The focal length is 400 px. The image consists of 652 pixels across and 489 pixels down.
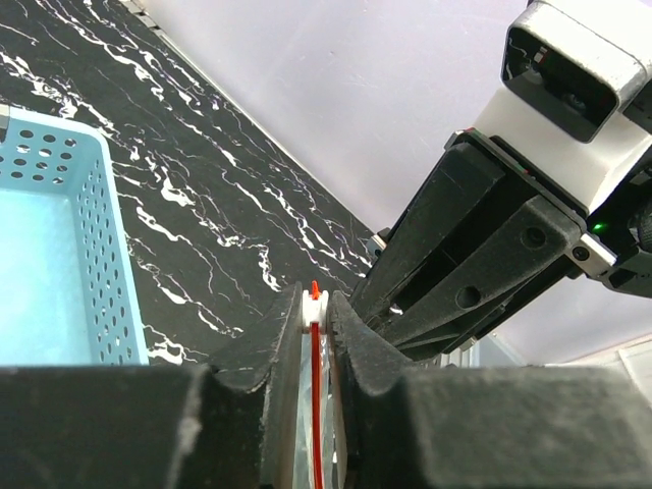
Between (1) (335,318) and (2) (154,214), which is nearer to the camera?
(1) (335,318)

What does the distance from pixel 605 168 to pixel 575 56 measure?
4.9cm

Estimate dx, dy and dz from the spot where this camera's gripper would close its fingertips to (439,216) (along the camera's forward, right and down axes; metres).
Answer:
(0.012, 0.051, -0.031)

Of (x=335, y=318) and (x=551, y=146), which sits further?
(x=551, y=146)

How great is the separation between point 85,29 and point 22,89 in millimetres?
159

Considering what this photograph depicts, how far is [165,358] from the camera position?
35.1 cm

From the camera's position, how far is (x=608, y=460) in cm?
2.9

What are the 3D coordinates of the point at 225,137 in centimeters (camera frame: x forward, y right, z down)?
(57.5, -13.4, -15.9)

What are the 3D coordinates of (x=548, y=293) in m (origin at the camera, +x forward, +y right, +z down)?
(0.720, 0.418, 0.085)

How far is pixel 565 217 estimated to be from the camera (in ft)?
0.470

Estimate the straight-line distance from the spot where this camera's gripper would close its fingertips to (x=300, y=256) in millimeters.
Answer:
392

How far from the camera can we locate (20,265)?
31.4 centimetres

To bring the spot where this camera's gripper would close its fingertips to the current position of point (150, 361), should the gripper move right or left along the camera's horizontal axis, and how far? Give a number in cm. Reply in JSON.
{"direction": "left", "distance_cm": 14.3}

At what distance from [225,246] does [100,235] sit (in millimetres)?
163

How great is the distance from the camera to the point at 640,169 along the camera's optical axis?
19.7 centimetres

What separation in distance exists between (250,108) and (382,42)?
0.251 meters

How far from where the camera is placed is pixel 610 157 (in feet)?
0.467

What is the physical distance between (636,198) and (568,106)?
4.58 inches

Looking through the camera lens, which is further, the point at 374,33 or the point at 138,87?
the point at 374,33

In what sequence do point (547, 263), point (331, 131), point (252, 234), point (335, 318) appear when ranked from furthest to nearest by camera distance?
1. point (331, 131)
2. point (252, 234)
3. point (547, 263)
4. point (335, 318)

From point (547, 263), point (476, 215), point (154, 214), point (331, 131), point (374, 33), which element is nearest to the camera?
point (547, 263)

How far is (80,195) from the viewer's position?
351 mm

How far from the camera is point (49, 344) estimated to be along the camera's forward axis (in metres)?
0.298

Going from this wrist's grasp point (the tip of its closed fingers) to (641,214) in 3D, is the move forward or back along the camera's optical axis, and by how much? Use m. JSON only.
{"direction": "forward", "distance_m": 0.064}

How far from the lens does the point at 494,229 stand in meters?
0.162

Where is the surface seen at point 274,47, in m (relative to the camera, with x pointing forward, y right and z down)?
(0.631, -0.070, -0.318)

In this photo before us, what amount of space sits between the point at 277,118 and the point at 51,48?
1.103 feet
